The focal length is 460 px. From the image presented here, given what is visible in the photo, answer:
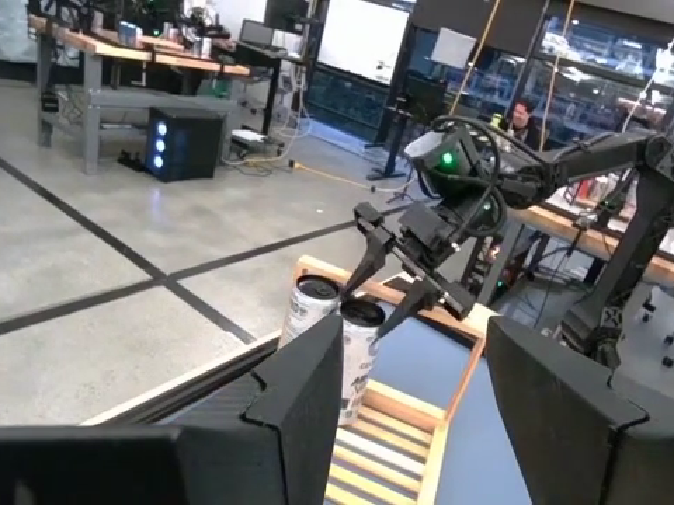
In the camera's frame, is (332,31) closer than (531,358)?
No

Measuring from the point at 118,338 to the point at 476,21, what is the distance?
131.92 inches

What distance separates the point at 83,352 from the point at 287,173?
7.796 feet

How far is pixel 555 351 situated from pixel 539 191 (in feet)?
1.831

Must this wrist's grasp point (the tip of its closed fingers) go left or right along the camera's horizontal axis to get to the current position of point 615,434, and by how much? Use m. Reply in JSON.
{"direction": "right", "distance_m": 0.017}

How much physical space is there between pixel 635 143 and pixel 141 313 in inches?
73.08

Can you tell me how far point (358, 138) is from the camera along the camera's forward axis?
4.267m

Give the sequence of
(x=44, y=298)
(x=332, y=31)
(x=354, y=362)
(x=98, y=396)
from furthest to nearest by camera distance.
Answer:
(x=332, y=31) > (x=44, y=298) > (x=98, y=396) > (x=354, y=362)

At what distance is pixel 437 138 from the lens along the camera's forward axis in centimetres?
51.4

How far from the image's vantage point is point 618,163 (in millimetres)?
623

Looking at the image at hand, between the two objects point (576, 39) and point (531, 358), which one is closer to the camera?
point (531, 358)

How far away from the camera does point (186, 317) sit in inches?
77.87

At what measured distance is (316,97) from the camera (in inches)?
172.19

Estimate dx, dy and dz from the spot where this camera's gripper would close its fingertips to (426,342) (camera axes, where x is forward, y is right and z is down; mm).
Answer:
(672, 137, 138)

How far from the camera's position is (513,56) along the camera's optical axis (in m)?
3.437

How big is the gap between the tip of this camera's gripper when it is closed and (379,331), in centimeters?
41.3

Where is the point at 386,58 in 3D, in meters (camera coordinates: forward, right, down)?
(3.841, 0.429, -1.652)

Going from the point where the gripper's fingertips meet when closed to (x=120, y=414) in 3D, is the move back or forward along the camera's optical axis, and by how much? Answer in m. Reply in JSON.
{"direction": "forward", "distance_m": 0.353}

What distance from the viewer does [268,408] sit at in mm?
64

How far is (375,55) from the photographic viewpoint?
3879 millimetres

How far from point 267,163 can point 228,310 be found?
202.4 centimetres

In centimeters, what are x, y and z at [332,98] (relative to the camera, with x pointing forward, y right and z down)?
(429.4, -3.7, -144.4)

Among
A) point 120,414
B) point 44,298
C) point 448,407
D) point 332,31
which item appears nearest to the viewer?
point 120,414

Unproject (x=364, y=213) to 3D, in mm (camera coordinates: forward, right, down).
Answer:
(569, 35, -48)

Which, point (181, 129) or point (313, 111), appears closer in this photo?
point (181, 129)

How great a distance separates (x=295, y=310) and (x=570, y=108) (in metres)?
3.454

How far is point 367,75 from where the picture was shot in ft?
12.993
